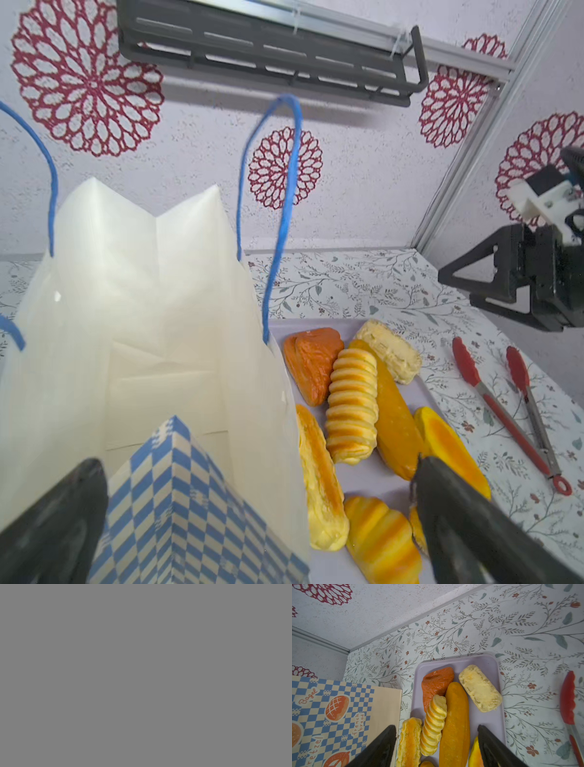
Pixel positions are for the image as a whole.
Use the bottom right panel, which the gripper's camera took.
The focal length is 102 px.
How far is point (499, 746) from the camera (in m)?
0.068
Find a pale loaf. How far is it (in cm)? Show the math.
Position in the image: (480, 688)
Edge pixels: (470, 696), (489, 681)
Span in pixels = √((489 - 470)² + (696 - 681)²) = 24 px
Physical span ≈ 5.4 cm
Depth = focal length × physical span / span in pixels = 102 × 5.4 / 24 = 23.0 cm
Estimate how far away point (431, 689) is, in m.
0.291
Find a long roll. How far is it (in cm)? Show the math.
Position in the image: (456, 713)
Edge pixels: (444, 724), (469, 726)
Span in pixels = √((469 - 444)² + (726 - 724)²) = 25 px
Physical span ≈ 5.7 cm
Depth = focal length × physical span / span in pixels = 102 × 5.7 / 25 = 23.3 cm
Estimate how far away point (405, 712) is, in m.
0.371
